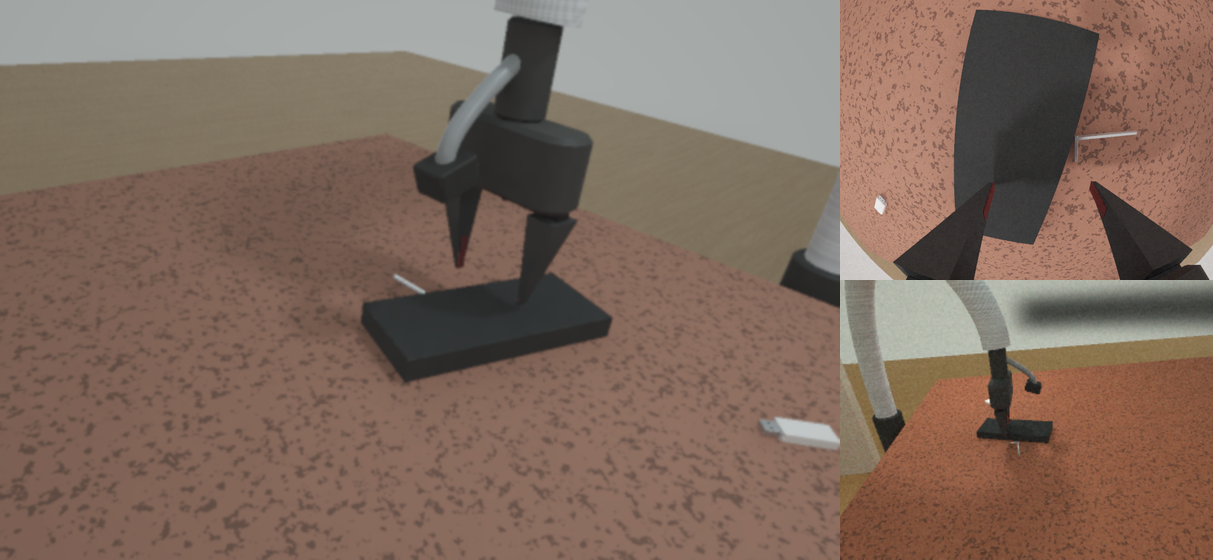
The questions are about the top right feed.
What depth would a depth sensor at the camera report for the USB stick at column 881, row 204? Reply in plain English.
6.8 inches, roughly.
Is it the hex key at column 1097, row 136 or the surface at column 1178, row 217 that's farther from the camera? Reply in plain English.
It's the surface at column 1178, row 217.
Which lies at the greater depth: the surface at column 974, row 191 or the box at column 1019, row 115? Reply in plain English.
It would be the surface at column 974, row 191.
